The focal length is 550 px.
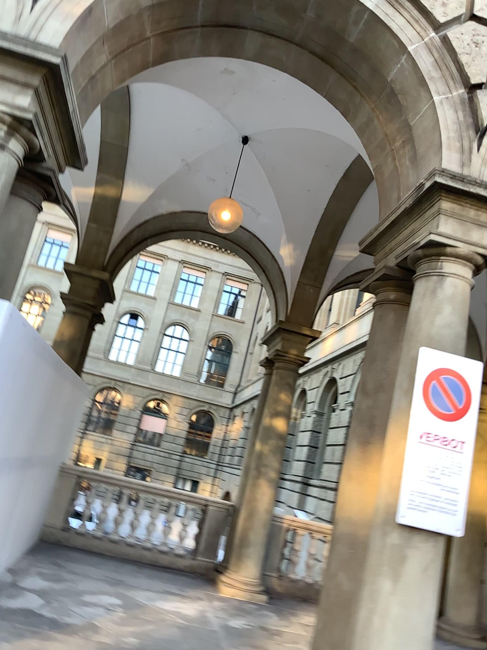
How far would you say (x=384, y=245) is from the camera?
159 inches

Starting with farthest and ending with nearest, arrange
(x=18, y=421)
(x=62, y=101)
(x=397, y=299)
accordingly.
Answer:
1. (x=18, y=421)
2. (x=397, y=299)
3. (x=62, y=101)

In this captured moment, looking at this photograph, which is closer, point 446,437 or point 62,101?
point 446,437

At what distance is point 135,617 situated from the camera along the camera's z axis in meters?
4.77

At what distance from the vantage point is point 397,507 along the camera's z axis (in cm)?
309

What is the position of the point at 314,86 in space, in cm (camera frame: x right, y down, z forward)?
(63, -211, 486)

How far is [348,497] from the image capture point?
12.6 feet

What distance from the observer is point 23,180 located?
3.74 metres

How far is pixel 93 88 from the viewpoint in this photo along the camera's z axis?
13.9ft

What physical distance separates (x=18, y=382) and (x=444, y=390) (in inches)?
120

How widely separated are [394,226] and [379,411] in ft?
4.48

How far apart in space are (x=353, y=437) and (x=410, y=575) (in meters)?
1.09

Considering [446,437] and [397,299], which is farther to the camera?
[397,299]

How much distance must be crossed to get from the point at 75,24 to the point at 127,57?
2.99 ft

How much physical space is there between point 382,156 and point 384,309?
1.39 m

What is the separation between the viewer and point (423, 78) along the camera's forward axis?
3.78 metres

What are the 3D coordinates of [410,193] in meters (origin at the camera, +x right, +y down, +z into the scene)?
(1.16, -0.92, 3.83)

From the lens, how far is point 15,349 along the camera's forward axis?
390 cm

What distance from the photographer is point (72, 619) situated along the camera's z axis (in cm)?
436

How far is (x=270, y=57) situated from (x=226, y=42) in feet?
1.39

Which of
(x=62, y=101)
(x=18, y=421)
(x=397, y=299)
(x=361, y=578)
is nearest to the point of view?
(x=361, y=578)

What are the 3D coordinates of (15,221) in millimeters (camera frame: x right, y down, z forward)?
(-1562, -708, 3773)
